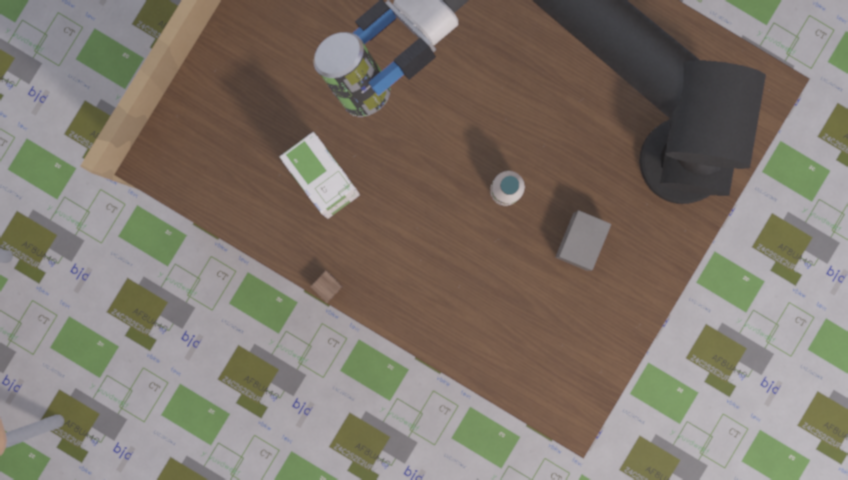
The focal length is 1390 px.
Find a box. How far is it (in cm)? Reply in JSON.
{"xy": [319, 175], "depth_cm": 211.4}
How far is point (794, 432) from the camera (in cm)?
305.4
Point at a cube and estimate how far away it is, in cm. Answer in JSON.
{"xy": [326, 286], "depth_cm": 224.3}
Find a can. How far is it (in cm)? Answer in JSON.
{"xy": [350, 73], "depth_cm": 187.9}
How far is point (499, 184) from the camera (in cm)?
218.8
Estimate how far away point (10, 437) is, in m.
2.652
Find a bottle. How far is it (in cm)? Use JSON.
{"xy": [507, 188], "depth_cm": 217.0}
